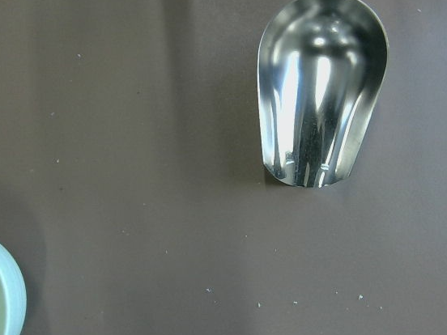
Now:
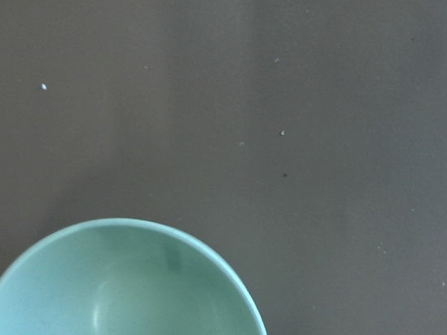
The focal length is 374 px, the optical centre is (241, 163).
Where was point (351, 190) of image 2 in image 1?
[106, 193]
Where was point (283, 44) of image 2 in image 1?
[58, 102]
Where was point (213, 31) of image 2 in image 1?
[14, 98]
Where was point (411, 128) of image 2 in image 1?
[142, 148]
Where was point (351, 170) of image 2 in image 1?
[105, 179]
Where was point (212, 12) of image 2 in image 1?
[14, 86]
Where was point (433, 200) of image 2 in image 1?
[159, 194]
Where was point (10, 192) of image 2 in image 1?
out of view
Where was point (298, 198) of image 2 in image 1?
[72, 202]
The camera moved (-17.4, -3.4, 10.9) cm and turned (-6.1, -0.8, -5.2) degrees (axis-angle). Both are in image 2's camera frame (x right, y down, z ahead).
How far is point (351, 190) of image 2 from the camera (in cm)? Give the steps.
Match in image 1: (106, 193)
Lens distortion: small
Corrected for the turn = (106, 193) rotated by (6.1, 0.8, 5.2) degrees = (112, 141)
Shift in x = 112 - 351 = -239 px
Pixels from centre = 112 - 241 = -129 px
Depth = (focal length * move right - pixels from centre * move ahead) / shift = (374 * (-17.4) - (-129) * 10.9) / (-239) = (-6507.6 - (-1406.1)) / (-239) = -5101.5 / (-239) = 21.3 cm
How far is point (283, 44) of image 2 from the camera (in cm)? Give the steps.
Match in image 1: (58, 102)
Lens distortion: small
Corrected for the turn = (58, 102) rotated by (6.1, 0.8, 5.2) degrees = (68, 44)
Shift in x = 68 - 283 = -215 px
Pixels from centre = 68 - 241 = -173 px
Depth = (focal length * move right - pixels from centre * move ahead) / shift = (374 * (-17.4) - (-173) * 10.9) / (-215) = (-6507.6 - (-1885.7)) / (-215) = -4621.9 / (-215) = 21.5 cm
